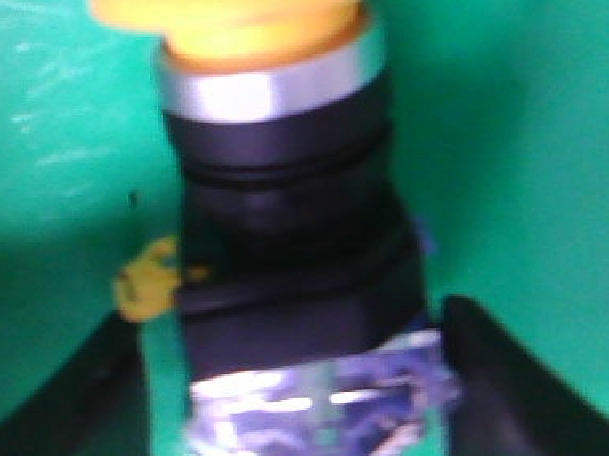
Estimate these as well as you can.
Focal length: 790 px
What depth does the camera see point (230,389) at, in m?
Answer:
approximately 0.105m
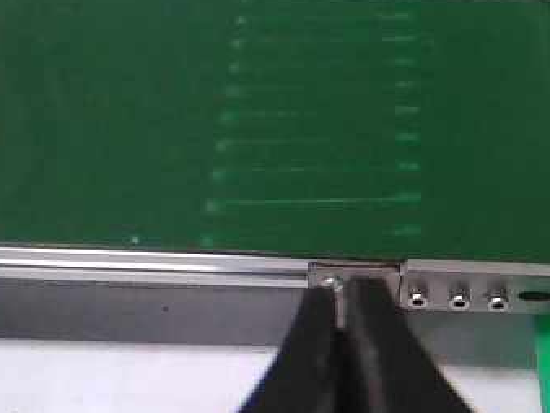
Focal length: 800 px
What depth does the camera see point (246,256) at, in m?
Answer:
approximately 0.292m
